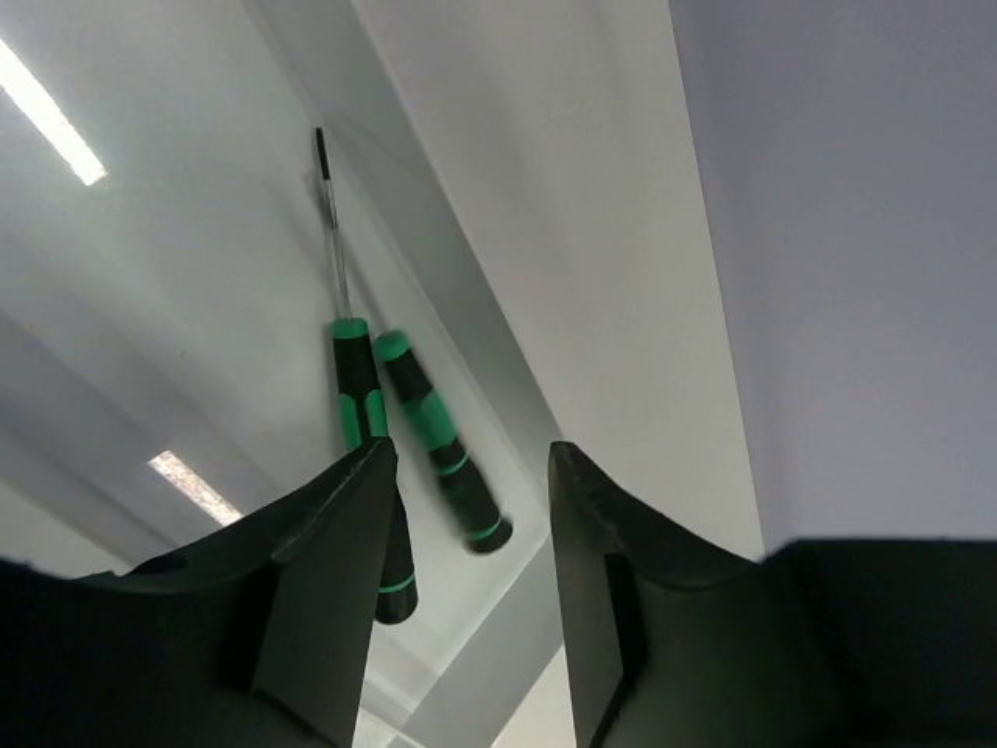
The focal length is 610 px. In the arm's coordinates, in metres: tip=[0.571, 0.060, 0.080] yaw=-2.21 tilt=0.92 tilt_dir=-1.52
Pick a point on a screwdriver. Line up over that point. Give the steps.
Screwdriver: at (486, 530)
Where the gripper would land: (374, 408)
Gap right in the picture ≈ 0.037 m
Gap up in the picture ≈ -0.055 m
Picture right, in the arm's axes = (cos(yaw), sin(yaw)) = (cos(-2.21), sin(-2.21)) = (-0.597, -0.803)
Picture up, in the arm's axes = (-sin(yaw), cos(yaw)) = (0.803, -0.597)
Move = gap right × picture right + gap up × picture up = 0.037 × (-0.597, -0.803) + (-0.055) × (0.803, -0.597) = (-0.066, 0.003) m
Target = tip + move = (0.571, 0.060) + (-0.066, 0.003) = (0.505, 0.063) m
Length of the move = √((-0.066)² + 0.003²) = 0.066 m
Already lined up (within 0.02 m)? 0.066 ≥ 0.02, so no
